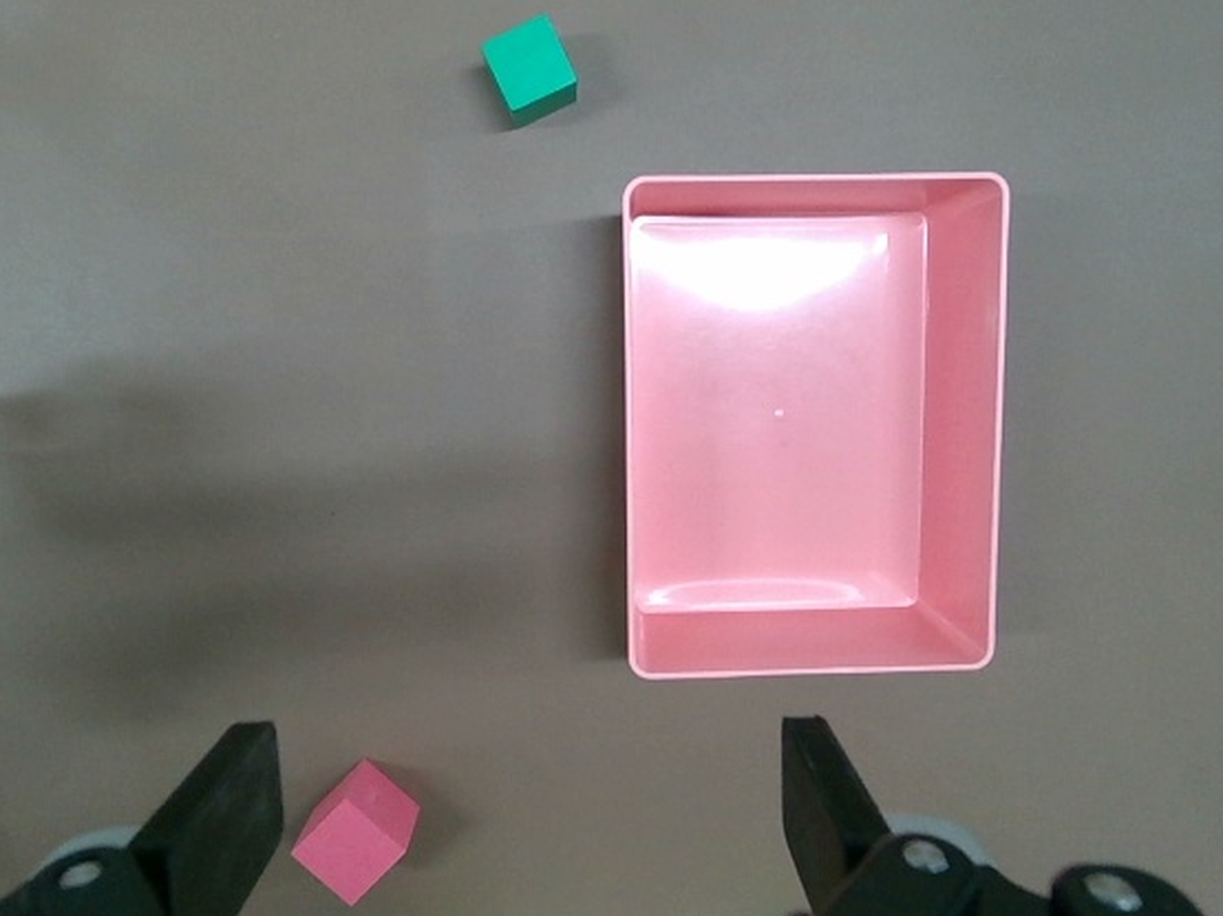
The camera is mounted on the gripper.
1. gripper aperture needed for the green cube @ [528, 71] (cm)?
5.3 cm
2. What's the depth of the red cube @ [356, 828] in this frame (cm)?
60.8 cm
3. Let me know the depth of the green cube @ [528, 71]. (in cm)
56.7 cm
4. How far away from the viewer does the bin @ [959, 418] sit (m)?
0.596 m
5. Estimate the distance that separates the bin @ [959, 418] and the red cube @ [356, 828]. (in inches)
20.4 in
